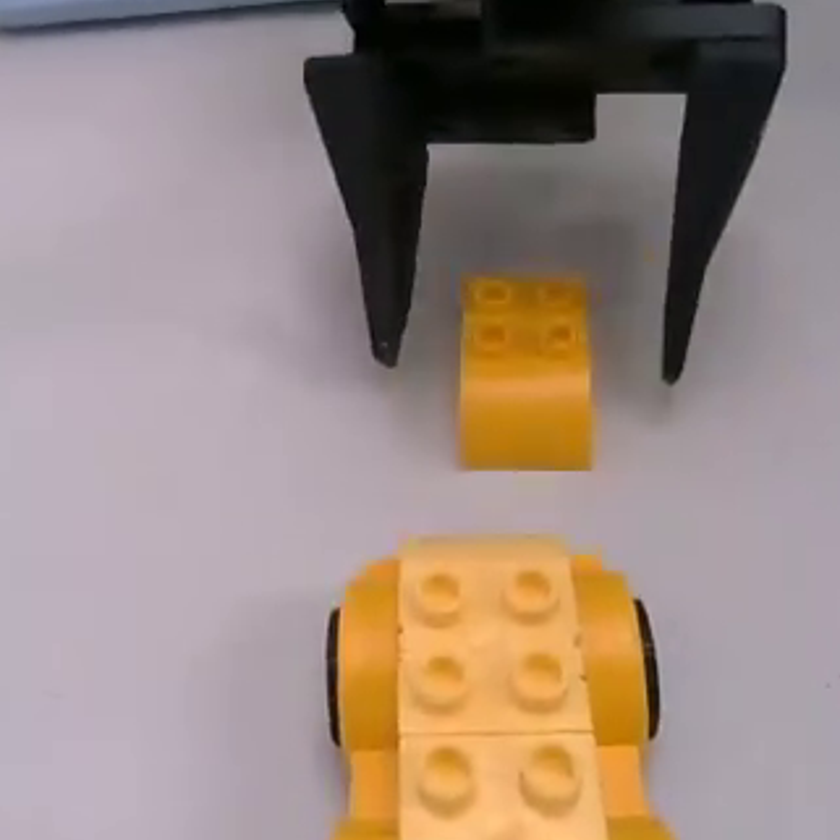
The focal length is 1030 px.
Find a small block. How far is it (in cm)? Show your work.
Pixel: (522, 375)
Opposite edges: (527, 276), (527, 469)
Size in the image = 469 - 276 = 193 px
True size ≈ 5.0 cm
Depth = focal length * true size / size in the image = 1030 * 5.0 / 193 = 26.7 cm
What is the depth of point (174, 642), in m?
0.225
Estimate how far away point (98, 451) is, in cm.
26.9
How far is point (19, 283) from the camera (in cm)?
32.4
